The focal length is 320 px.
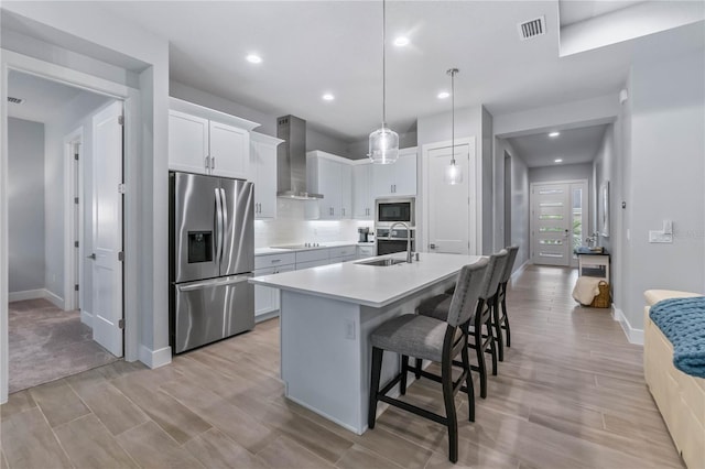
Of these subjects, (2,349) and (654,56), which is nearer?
(2,349)

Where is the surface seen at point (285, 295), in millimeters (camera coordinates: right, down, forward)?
(-469, 430, 2283)

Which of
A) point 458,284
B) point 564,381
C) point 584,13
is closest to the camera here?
point 458,284

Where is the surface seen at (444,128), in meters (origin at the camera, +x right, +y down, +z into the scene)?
(1.40, -1.61, 4.93)

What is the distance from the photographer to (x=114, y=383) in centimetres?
255

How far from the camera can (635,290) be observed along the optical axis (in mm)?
3406

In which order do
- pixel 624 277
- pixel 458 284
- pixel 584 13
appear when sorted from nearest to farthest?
pixel 458 284 < pixel 584 13 < pixel 624 277

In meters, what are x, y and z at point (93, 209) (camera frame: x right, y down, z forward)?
(-2.71, -0.26, 3.39)

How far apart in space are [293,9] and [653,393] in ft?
12.5

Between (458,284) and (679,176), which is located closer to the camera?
(458,284)

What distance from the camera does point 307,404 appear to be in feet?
7.16

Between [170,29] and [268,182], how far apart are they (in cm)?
205

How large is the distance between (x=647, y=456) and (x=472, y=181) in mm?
3560

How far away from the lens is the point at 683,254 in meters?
3.17

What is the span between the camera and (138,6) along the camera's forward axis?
8.07ft

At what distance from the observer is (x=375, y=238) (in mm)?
5750

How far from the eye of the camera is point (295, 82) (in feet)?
12.5

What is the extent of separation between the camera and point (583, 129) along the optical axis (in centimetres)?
575

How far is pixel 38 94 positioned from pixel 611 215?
788 cm

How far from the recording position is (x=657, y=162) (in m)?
3.26

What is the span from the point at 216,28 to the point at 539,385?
12.8 ft

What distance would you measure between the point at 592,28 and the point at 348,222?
453 centimetres

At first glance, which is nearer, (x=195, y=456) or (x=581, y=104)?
(x=195, y=456)
